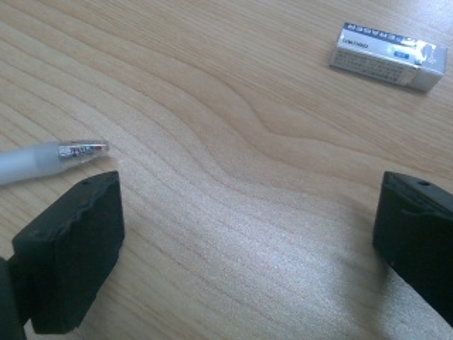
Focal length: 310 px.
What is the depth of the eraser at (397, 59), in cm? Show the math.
Actual size ≈ 4.3 cm
Opposite edges: (336, 44), (443, 71)
Size in pixels = √((443 − 336)² + (71 − 44)²) = 110 px
Depth = focal length × actual size / size in pixels = 310 × 4.3 / 110 = 12.1 cm
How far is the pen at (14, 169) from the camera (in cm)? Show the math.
Actual size ≈ 1.0 cm
Opposite edges: (11, 151), (17, 180)
Size in pixels = √((17 − 11)² + (180 − 151)²) = 30 px
Depth = focal length × actual size / size in pixels = 310 × 1.0 / 30 = 10.3 cm
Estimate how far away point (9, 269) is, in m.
0.058
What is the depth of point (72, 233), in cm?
6.3
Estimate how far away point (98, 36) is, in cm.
14.8
